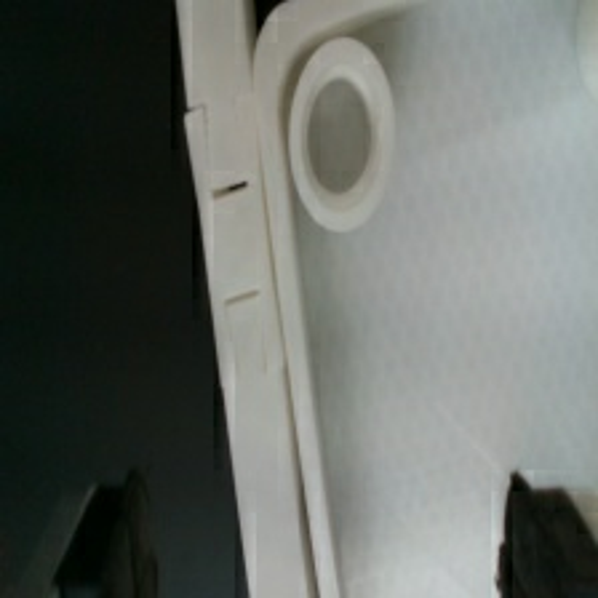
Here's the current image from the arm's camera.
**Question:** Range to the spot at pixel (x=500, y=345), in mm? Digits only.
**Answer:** 163

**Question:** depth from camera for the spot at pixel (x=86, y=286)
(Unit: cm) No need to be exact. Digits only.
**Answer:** 17

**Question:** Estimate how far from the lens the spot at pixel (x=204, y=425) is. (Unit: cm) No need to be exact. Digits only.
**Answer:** 17

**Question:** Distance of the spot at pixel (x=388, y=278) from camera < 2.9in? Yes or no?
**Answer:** No.

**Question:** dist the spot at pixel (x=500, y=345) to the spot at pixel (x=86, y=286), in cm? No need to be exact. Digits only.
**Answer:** 16

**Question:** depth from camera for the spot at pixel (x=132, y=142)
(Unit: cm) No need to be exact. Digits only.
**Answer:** 16

